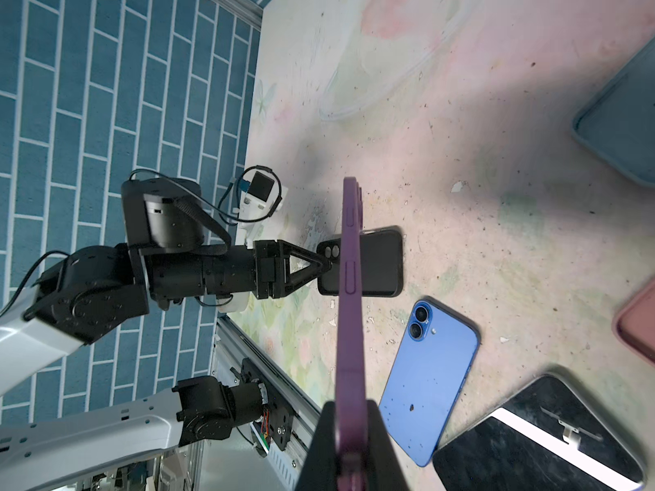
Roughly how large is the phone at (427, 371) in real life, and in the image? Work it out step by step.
Actual size ~ 14.7 cm
Edge pixels: (399, 445), (451, 313)
Size in the image = sqrt((451 - 399)**2 + (445 - 313)**2) = 142 px
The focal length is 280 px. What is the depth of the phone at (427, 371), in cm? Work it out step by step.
Distance = focal length * actual size / size in the image = 280 * 14.7 / 142 = 29.0 cm
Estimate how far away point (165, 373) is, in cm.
69.1
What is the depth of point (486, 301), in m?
0.247
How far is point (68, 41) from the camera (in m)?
0.503
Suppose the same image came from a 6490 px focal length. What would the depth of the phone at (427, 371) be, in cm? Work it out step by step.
Distance = focal length * actual size / size in the image = 6490 * 14.7 / 142 = 671.9 cm
